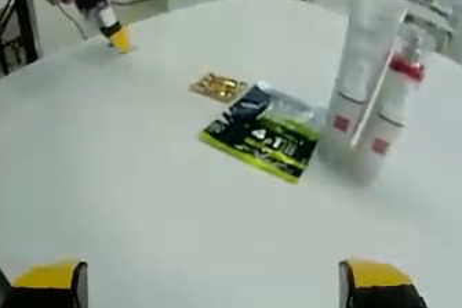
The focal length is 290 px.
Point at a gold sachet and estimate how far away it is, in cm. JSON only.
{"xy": [221, 87], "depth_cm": 42.0}
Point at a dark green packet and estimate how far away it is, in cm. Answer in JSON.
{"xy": [272, 136], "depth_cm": 33.8}
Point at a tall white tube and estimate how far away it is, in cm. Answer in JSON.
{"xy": [364, 60], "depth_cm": 24.8}
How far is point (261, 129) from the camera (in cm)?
34.7
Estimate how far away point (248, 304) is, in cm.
18.8
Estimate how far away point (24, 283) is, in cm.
7.9
